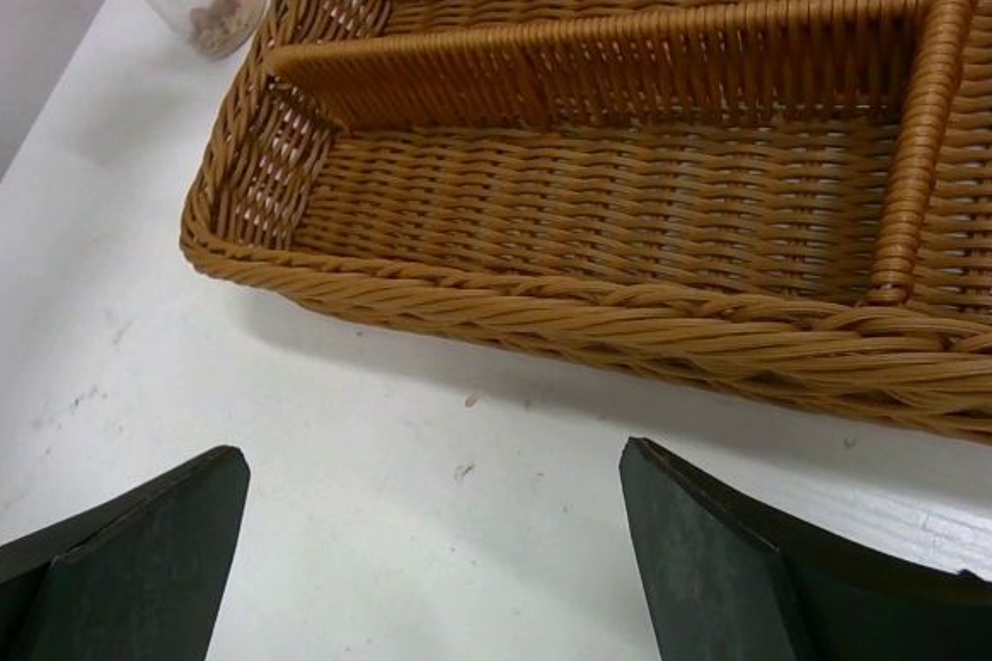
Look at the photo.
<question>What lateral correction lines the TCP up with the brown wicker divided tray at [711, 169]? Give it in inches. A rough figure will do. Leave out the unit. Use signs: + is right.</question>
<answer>4</answer>
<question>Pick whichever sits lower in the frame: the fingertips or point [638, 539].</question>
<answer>point [638, 539]</answer>
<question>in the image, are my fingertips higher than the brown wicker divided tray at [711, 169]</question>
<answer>no</answer>
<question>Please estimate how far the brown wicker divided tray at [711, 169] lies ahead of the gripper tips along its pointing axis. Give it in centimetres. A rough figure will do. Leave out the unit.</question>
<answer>12</answer>
